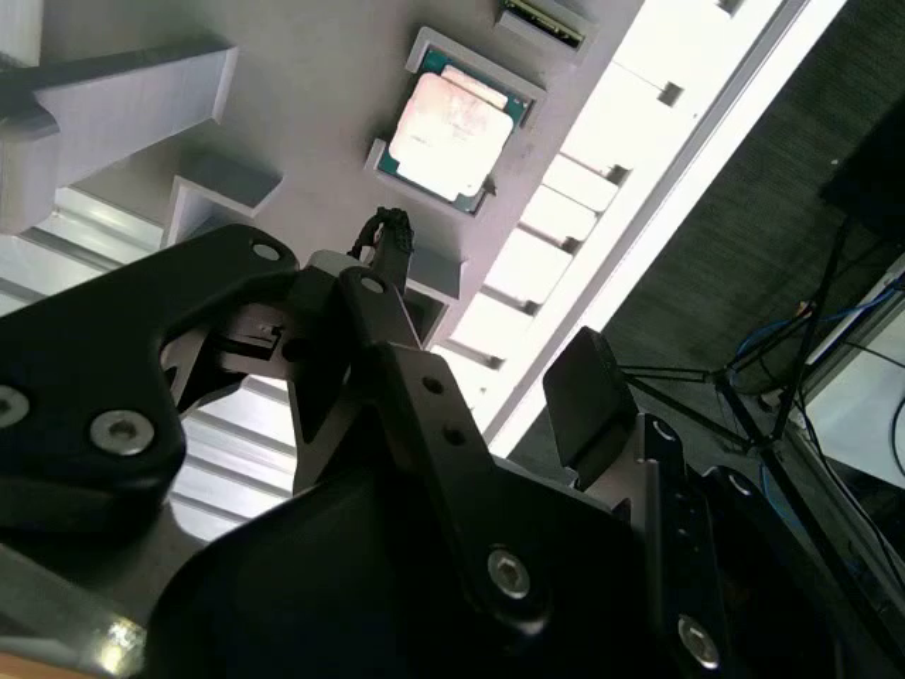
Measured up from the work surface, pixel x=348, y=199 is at 0.000 metres.
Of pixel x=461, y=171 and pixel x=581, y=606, pixel x=461, y=171 is lower.
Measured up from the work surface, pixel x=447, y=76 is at 0.016 metres.
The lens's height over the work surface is 0.259 metres.
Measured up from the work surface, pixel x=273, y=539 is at 0.218 metres.
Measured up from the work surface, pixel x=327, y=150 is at 0.000 metres.
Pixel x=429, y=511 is 0.212 metres above the work surface.
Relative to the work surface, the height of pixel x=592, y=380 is 0.146 metres.
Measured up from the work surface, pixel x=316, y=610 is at 0.226 metres.
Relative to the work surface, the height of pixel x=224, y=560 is 0.223 metres.
